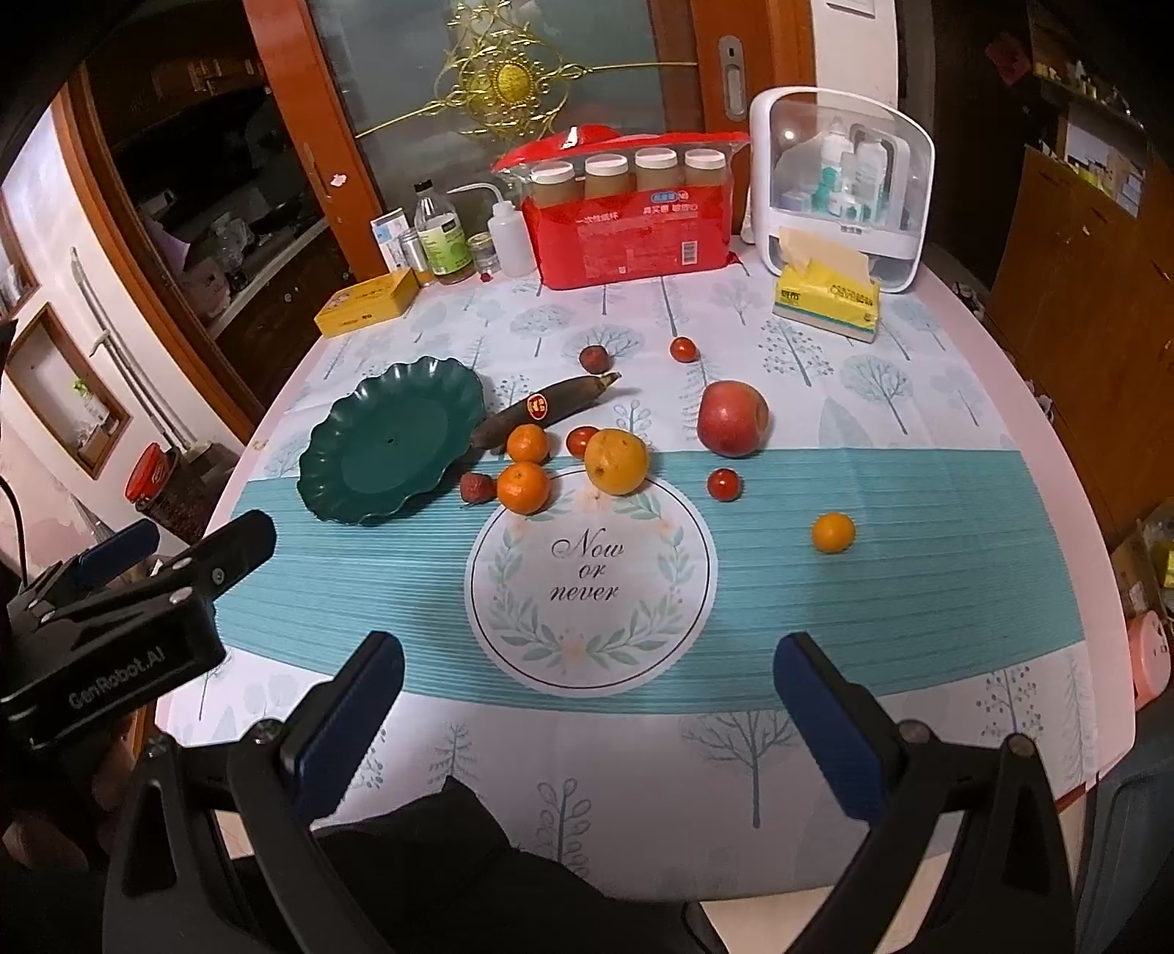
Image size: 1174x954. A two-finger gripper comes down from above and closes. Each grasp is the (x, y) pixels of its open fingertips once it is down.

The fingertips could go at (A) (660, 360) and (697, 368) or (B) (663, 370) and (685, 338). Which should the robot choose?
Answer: B

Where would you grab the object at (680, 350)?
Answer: [[666, 350], [702, 358]]

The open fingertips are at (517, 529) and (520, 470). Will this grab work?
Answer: Yes

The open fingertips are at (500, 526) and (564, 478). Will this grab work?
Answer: Yes

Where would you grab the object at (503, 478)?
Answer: [[493, 513], [562, 481]]

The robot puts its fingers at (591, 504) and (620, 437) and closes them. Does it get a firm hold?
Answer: Yes

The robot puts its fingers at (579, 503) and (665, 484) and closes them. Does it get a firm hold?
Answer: No

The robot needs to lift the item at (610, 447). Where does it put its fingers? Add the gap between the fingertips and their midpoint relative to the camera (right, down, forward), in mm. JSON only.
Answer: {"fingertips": [[576, 478], [660, 464]], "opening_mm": 72, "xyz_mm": [25, -29, 379]}

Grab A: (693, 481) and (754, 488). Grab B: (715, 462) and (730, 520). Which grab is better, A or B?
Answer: A

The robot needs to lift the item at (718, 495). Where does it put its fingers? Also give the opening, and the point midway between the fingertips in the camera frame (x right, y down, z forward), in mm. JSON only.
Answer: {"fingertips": [[690, 500], [754, 480]], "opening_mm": 60, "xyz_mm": [113, -13, 367]}

